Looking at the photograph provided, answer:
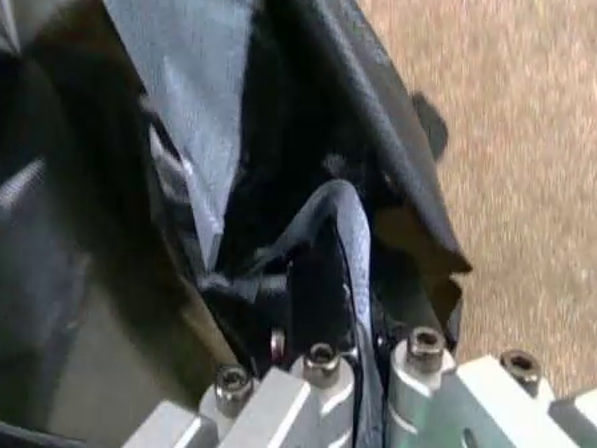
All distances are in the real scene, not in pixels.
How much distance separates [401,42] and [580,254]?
0.729ft

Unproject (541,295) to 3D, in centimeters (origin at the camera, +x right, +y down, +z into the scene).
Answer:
(19.5, 4.3, 34.5)

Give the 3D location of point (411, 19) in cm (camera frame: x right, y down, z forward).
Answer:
(11.6, -15.8, 45.0)

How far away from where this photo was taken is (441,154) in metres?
0.401

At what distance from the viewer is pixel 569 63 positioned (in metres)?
0.394

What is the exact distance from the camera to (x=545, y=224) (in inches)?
14.17

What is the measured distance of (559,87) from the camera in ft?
1.282

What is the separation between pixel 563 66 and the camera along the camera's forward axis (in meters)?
0.395

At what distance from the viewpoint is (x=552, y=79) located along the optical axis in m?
0.394

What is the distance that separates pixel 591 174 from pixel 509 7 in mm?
146

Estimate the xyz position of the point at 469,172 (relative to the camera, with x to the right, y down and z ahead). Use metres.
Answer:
(0.154, -0.035, 0.390)

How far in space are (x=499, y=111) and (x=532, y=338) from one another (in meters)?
0.158

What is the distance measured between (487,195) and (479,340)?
98 millimetres

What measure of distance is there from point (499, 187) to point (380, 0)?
0.647 feet

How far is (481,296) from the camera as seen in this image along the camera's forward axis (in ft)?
1.160

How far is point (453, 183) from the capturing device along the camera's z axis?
0.389m

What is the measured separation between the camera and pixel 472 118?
0.405 meters
